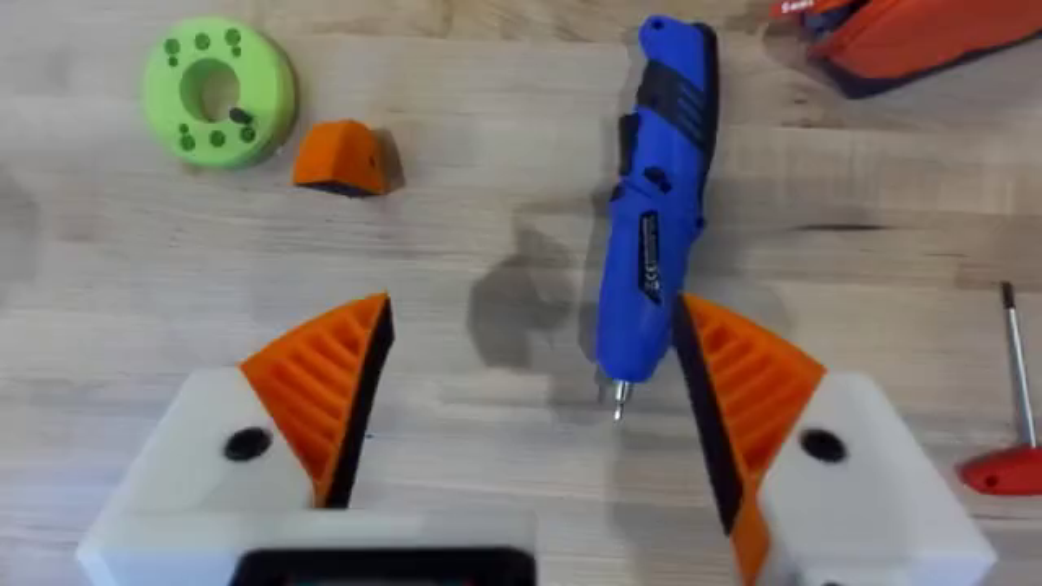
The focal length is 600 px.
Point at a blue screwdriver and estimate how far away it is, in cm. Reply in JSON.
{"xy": [668, 131], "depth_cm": 32.3}
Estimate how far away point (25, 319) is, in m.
0.394
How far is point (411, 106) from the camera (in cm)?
36.8
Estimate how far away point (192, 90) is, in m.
0.365
